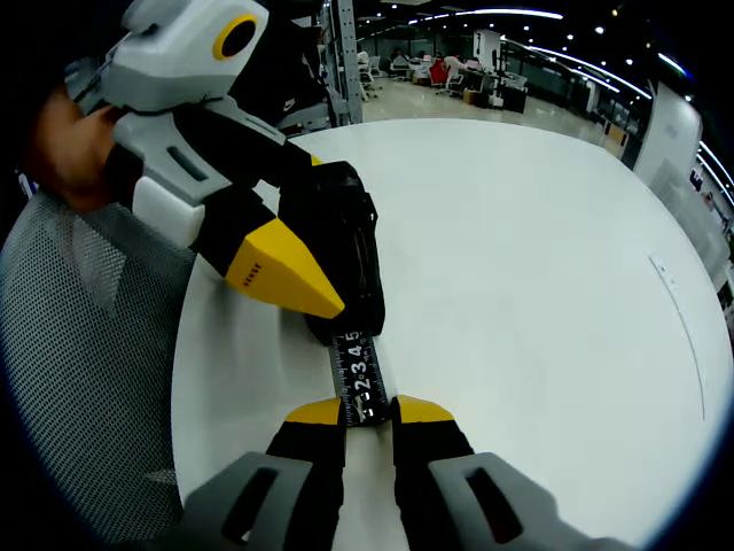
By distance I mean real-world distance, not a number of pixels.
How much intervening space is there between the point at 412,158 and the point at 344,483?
33.9 centimetres

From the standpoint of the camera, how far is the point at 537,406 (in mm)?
110

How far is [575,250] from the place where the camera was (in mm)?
180

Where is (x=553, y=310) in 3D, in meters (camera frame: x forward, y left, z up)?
(0.147, -0.140, -0.020)

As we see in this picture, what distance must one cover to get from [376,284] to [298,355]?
70mm

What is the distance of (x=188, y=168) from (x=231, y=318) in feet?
0.41

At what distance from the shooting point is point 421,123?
15.32 inches

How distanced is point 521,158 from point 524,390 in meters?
0.36

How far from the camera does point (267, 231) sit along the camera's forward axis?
0.08 meters

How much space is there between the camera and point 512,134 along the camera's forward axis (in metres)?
0.37

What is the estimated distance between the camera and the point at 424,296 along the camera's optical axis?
163mm

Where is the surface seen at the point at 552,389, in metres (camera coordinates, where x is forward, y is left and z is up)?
(0.114, -0.118, -0.068)

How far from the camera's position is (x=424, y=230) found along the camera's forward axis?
202 millimetres

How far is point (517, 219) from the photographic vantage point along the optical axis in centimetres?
20.8

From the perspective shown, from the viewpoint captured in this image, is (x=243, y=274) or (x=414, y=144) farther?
(x=414, y=144)

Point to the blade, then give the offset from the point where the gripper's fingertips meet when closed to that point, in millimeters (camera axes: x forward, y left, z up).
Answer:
[356, 374], offset (-8, 11, 16)

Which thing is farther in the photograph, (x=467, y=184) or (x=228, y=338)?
(x=467, y=184)

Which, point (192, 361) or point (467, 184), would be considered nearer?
point (192, 361)
